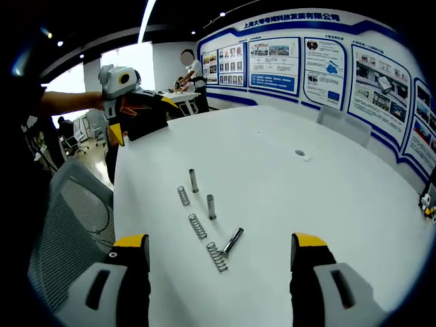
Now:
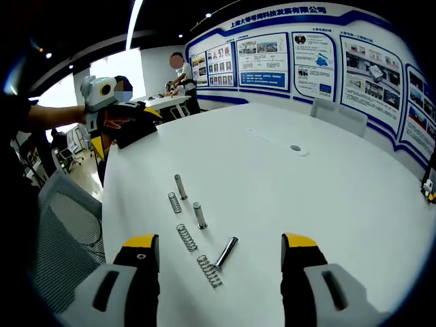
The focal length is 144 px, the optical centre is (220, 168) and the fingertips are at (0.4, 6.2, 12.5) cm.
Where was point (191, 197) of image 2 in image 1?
[202, 191]
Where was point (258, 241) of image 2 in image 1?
[262, 233]
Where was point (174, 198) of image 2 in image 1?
[183, 191]
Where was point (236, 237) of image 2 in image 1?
[242, 228]
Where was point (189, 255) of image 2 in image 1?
[198, 243]
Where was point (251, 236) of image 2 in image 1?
[255, 228]
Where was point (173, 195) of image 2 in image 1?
[182, 189]
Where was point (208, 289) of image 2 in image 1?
[215, 273]
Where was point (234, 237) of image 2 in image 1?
[240, 228]
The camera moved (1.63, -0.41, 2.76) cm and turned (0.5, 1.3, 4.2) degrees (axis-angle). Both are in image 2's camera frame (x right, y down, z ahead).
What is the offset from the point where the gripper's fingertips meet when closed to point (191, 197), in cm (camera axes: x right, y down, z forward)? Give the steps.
Same point in image 1: (202, 191)
Lens distortion: small
With the camera's turn undone = (202, 191) rotated by (-0.5, -1.3, -4.2) degrees = (200, 194)
Shift in x = 200 - 191 = 9 px, too small to triangulate
Depth ≈ 29.6 cm
Right of the camera ≈ -6.1 cm
Down from the camera ≈ 6.2 cm
From the fingertips = (right, down, depth) - fingertips = (-6.1, 6.2, 29.6) - (0.4, 6.2, 12.5) = (-6.5, 0.0, 17.1) cm
Between the fingers? no
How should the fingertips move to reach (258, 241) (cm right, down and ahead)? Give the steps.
Same point in image 1: (262, 233)
Lens distortion: too large to triangulate
Depth ≈ 20.4 cm
Right of the camera ≈ 6.1 cm
Down from the camera ≈ 11.7 cm
From the fingertips = (right, down, depth) - fingertips = (6.1, 11.7, 20.4) - (0.4, 6.2, 12.5) = (5.7, 5.5, 7.9) cm
Between the fingers? no
